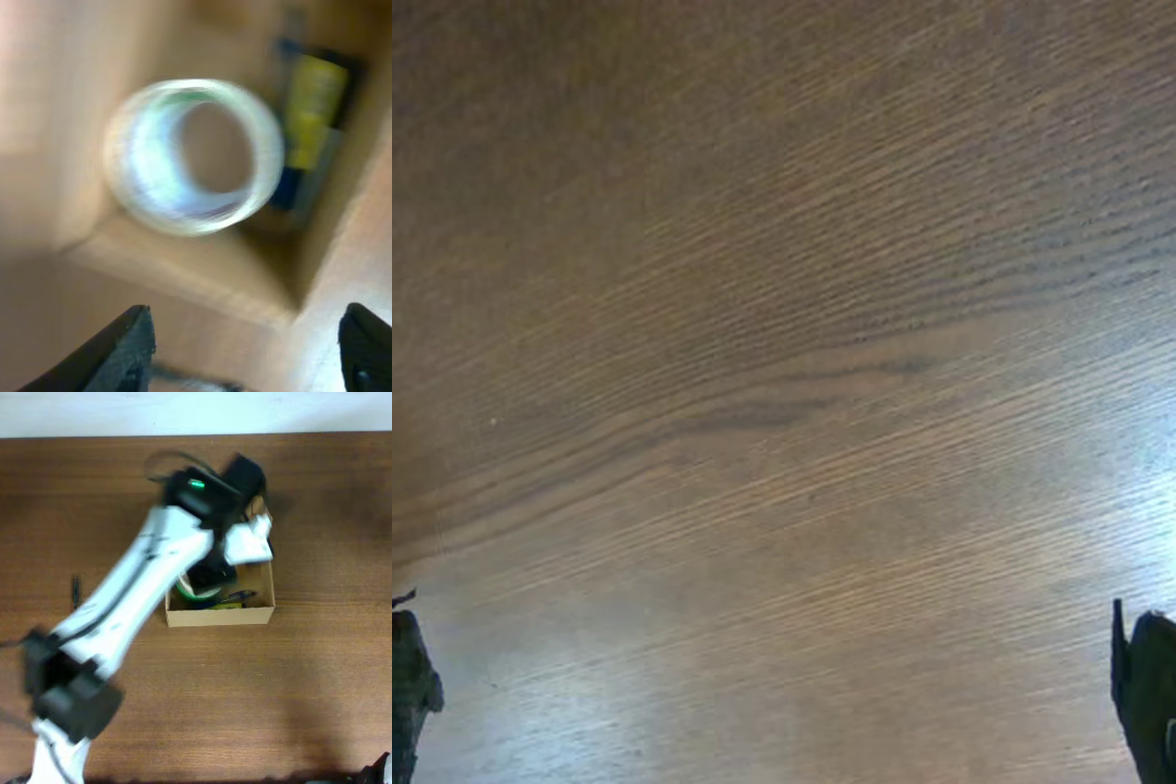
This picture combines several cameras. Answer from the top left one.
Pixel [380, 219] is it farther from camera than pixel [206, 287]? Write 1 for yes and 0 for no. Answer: 1
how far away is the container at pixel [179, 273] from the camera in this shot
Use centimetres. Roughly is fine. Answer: About 20 centimeters from the camera.
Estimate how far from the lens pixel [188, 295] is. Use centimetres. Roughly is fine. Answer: I'd say 32 centimeters.
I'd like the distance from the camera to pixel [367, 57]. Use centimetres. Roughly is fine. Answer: Approximately 22 centimeters.
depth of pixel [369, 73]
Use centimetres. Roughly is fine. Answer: I'd estimate 22 centimeters.
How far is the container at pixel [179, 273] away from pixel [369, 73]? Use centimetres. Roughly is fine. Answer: Just about 18 centimeters.
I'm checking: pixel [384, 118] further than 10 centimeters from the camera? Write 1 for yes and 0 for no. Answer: 1
